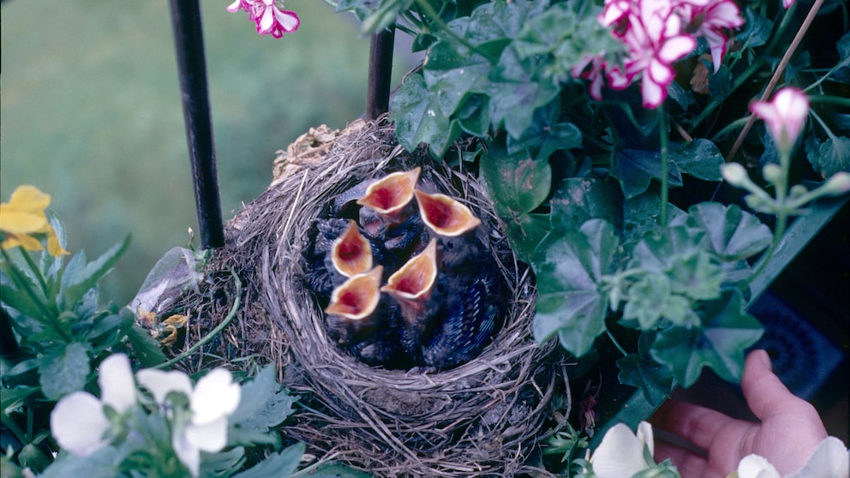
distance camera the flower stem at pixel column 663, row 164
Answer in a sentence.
The flower stem at pixel column 663, row 164 sits 42.0 centimeters from the camera.
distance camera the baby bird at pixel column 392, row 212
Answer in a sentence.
The baby bird at pixel column 392, row 212 sits 51.3 centimeters from the camera.
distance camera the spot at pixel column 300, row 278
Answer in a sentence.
The spot at pixel column 300, row 278 sits 53.1 centimeters from the camera.
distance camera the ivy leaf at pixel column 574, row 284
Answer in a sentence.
The ivy leaf at pixel column 574, row 284 sits 42.5 centimeters from the camera.
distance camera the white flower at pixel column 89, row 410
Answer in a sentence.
The white flower at pixel column 89, row 410 sits 36.3 centimeters from the camera.
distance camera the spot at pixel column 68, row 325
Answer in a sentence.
The spot at pixel column 68, row 325 sits 41.6 centimeters from the camera.
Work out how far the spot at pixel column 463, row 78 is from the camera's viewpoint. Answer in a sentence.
The distance between the lens and the spot at pixel column 463, row 78 is 44.9 centimeters.
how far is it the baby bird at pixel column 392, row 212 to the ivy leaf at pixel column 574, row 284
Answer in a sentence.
The estimated distance from the ivy leaf at pixel column 574, row 284 to the baby bird at pixel column 392, row 212 is 12.4 centimeters.
